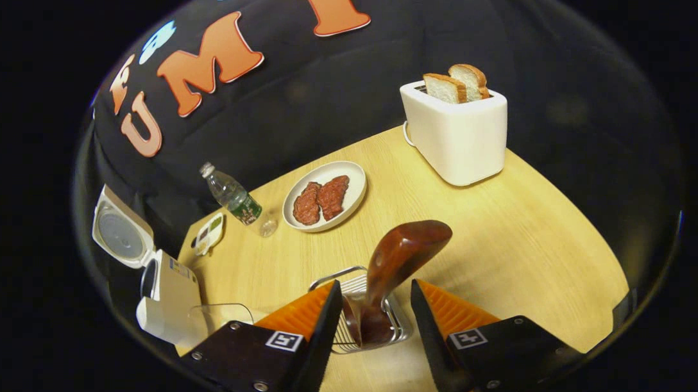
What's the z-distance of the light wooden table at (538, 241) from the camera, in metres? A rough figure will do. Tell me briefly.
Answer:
The range from the camera to the light wooden table at (538, 241) is 0.18m.
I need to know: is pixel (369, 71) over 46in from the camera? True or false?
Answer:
false
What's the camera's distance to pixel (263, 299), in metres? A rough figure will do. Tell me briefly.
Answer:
From the viewpoint of this photo, pixel (263, 299) is 0.31m away.
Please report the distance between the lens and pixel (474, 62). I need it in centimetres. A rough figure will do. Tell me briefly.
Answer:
The depth of pixel (474, 62) is 41cm.
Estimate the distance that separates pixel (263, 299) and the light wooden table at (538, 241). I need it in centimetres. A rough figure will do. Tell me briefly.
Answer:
The distance of pixel (263, 299) from the light wooden table at (538, 241) is about 46cm.
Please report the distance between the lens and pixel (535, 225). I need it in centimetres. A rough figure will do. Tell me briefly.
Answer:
The distance between the lens and pixel (535, 225) is 20cm.
